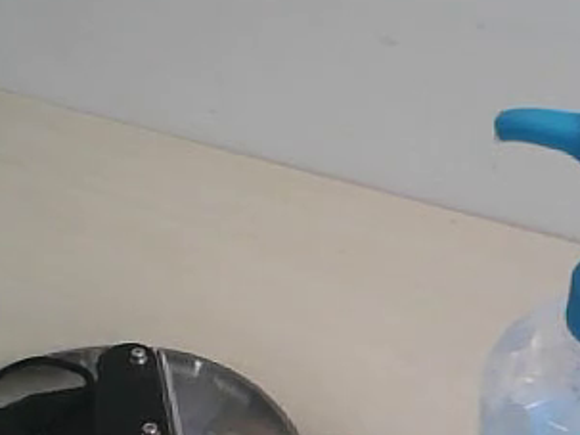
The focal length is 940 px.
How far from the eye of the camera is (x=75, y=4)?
0.800 metres

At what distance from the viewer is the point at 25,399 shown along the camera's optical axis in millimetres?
374

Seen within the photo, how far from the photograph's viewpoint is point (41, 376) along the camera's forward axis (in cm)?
57.4

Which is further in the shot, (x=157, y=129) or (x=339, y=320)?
(x=157, y=129)

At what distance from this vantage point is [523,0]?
57.0 cm

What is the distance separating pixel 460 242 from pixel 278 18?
0.206 metres

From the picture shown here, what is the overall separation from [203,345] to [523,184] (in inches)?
9.52

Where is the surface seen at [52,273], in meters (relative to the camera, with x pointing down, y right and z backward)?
(0.040, -0.169, -0.673)

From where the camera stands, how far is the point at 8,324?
0.631 m

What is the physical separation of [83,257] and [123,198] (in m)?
0.078

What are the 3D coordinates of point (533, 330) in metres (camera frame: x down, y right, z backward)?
(0.037, 0.080, -0.308)

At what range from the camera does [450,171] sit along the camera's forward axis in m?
0.672

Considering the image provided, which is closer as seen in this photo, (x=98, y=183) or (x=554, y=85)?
(x=554, y=85)

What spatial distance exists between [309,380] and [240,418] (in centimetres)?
5.2

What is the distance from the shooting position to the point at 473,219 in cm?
67.7

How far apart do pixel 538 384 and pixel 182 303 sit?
36.9cm

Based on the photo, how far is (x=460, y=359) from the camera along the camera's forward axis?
562mm

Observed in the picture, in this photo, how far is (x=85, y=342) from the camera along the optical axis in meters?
0.609

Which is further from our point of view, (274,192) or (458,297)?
(274,192)

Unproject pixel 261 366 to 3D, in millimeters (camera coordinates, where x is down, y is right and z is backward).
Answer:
(91, -18, -573)

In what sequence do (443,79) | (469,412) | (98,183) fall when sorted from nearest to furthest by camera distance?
1. (469,412)
2. (443,79)
3. (98,183)

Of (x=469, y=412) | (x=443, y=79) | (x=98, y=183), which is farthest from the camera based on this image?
(x=98, y=183)

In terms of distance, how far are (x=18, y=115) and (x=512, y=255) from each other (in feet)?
1.580
